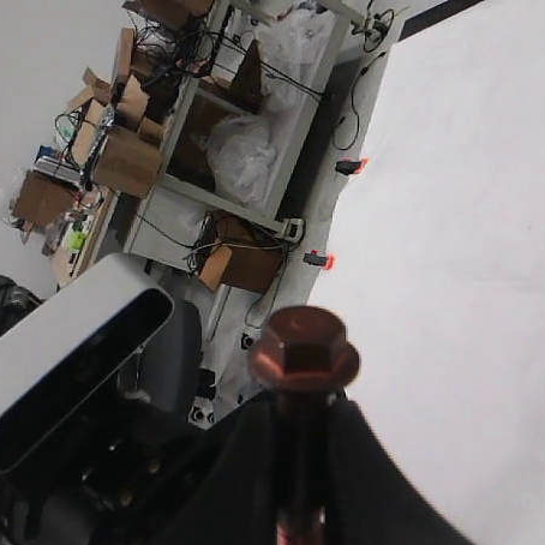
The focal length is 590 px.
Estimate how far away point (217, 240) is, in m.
2.654
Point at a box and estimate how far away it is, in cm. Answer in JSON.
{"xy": [43, 198], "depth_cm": 341.1}
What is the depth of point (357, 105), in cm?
248.6
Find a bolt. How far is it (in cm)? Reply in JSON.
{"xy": [303, 357], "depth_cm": 9.8}
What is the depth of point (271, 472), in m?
0.090
